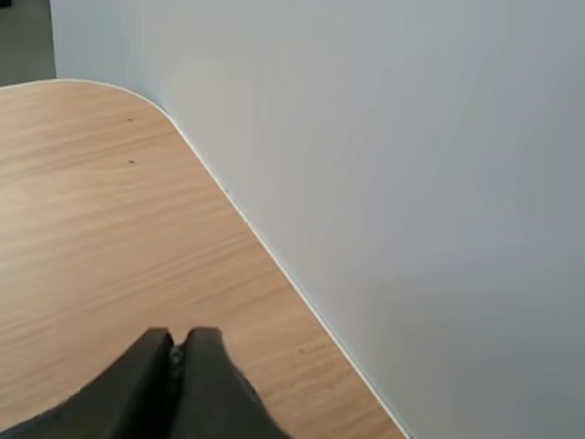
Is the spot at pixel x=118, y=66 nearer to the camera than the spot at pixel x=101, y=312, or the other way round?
spot at pixel x=101, y=312
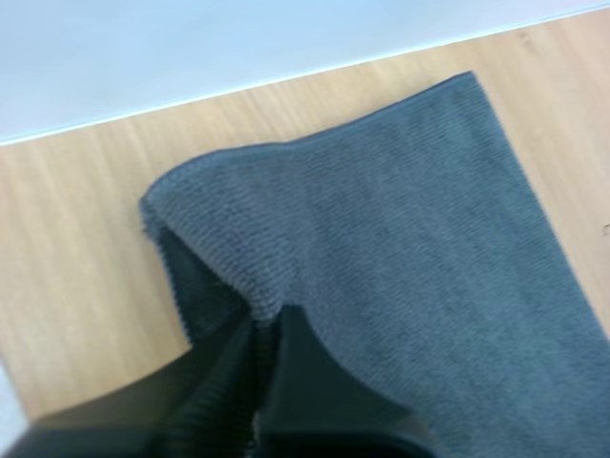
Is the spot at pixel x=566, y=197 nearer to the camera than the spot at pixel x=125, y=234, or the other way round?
spot at pixel x=125, y=234
